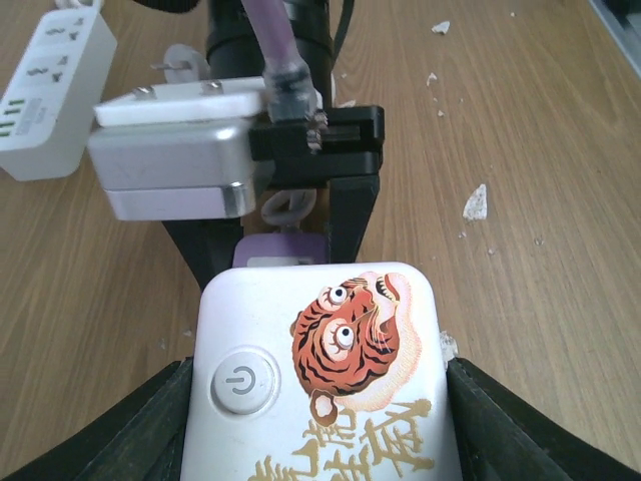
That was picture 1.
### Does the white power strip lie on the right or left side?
left

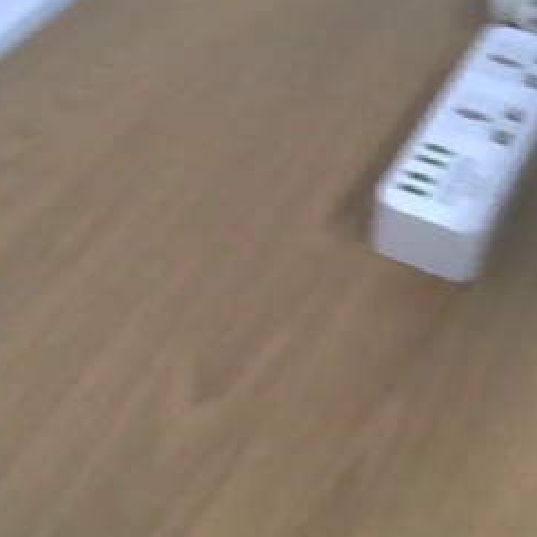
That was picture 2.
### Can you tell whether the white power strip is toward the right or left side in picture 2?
right

